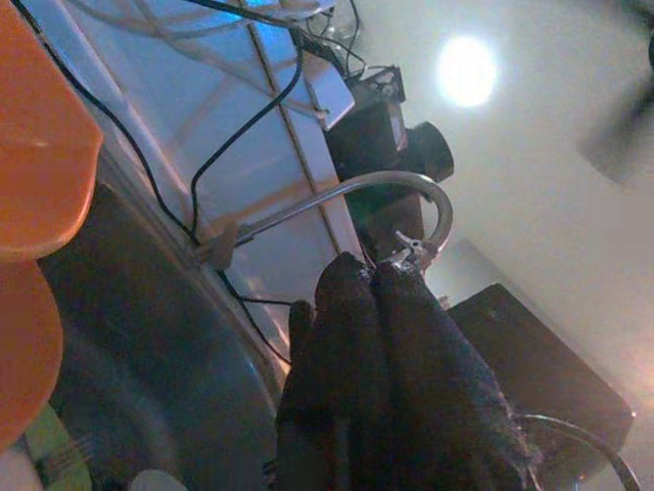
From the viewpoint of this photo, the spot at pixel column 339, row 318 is 0.07 m away.
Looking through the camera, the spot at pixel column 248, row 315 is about 0.73 m away.
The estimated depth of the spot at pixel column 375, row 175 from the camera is 0.56 m.
